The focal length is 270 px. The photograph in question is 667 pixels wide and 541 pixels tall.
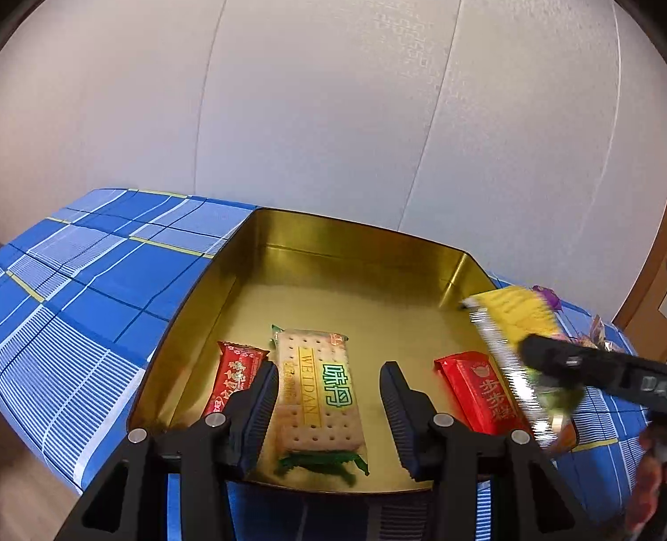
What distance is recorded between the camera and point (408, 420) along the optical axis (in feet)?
0.242

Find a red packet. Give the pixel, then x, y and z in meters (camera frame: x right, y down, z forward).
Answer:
(483, 391), at (0.120, 0.093, 0.177)

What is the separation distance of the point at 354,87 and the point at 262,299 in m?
0.341

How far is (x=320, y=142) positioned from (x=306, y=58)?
5.90 inches

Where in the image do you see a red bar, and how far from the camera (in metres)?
(235, 377), 0.139 metres

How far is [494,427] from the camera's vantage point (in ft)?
0.487

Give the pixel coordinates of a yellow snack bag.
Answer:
(514,335)

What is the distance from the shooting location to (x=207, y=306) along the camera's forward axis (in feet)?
0.616

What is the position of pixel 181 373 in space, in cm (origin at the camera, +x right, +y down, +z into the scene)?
(-9.8, 6.4, 14.6)

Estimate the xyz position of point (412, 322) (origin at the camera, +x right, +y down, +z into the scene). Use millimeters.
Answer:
(80, 52, 263)

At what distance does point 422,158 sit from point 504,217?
0.184 metres

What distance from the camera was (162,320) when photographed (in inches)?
7.59

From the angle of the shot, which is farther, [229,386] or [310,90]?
[310,90]

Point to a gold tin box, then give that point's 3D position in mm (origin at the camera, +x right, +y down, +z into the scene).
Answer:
(334, 247), at (2, -27, 328)

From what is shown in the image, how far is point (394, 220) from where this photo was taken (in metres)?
0.451

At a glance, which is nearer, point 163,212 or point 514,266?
point 163,212

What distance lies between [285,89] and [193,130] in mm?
182

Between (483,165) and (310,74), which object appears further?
(483,165)

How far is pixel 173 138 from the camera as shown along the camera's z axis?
406 millimetres

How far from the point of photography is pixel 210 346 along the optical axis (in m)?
0.183

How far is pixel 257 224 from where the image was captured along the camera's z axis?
11.86 inches

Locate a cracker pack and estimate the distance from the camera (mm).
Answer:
(316,389), 150 mm
